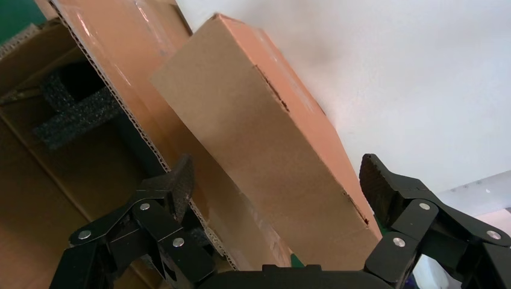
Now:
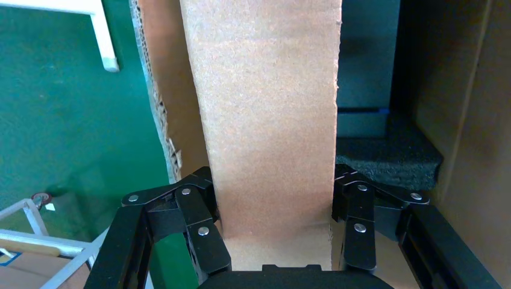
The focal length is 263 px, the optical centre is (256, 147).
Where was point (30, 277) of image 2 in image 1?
out of view
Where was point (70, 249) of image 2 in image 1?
out of view
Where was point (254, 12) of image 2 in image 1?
out of view
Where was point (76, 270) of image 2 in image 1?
out of view
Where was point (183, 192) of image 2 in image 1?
on the gripper
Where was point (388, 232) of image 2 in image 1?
on the gripper
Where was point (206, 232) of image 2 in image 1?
on the gripper
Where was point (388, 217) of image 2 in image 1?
on the gripper
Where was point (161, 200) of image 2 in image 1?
on the gripper
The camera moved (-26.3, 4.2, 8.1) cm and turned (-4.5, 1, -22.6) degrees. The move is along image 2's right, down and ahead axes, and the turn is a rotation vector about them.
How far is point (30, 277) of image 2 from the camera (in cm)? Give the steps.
In image 1: out of view, so can't triangulate
Depth by eye: about 90.9 cm
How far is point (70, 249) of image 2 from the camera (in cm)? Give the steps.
In image 1: out of view, so can't triangulate
Depth by eye: about 101.6 cm
